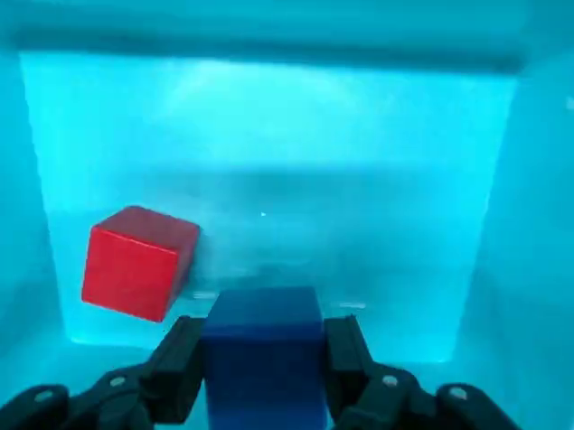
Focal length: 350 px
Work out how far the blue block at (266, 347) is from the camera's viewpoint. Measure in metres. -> 0.121
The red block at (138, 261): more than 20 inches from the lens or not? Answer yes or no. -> No.
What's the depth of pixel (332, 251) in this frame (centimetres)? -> 24.2
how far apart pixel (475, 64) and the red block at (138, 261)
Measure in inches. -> 8.9
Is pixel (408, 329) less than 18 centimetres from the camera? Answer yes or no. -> No.
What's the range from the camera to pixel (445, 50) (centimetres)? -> 20.1
